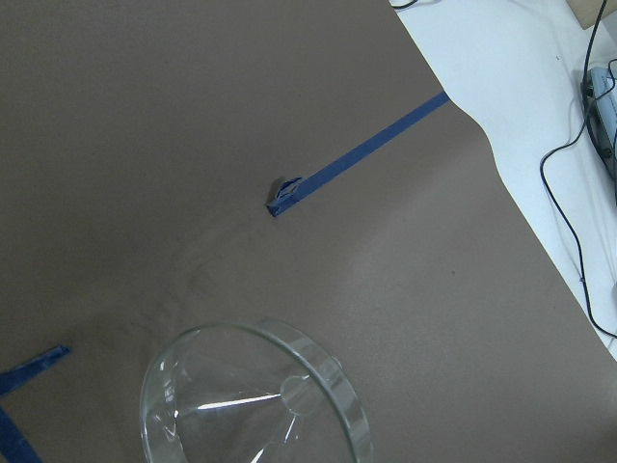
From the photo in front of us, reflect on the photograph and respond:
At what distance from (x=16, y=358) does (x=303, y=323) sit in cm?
15.1

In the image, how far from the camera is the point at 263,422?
0.251m

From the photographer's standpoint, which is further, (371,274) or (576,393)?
(576,393)

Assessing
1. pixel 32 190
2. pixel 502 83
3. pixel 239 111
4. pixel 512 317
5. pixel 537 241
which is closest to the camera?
pixel 32 190

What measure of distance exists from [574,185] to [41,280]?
0.692m

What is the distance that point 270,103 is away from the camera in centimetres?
31.1

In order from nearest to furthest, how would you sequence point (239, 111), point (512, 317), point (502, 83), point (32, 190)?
point (32, 190)
point (239, 111)
point (512, 317)
point (502, 83)

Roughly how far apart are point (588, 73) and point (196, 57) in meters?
0.709

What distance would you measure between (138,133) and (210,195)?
5.4 cm

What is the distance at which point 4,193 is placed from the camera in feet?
0.723

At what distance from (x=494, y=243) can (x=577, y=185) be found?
37.8cm

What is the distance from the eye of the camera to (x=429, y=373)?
1.046 ft

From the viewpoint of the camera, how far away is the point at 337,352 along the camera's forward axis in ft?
0.946

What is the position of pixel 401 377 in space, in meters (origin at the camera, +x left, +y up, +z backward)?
(-0.063, -0.098, -0.307)

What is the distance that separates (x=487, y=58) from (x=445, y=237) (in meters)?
0.396

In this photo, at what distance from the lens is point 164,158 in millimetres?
265

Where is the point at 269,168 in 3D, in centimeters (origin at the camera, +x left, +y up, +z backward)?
(2.6, 4.4, -29.8)

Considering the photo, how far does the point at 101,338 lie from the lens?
0.738ft

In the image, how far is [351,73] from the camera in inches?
13.99

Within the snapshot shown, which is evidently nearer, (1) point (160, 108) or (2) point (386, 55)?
(1) point (160, 108)

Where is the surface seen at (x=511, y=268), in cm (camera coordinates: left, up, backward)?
(-17.6, -3.0, -39.0)

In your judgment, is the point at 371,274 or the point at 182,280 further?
the point at 371,274

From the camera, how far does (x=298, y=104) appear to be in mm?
323
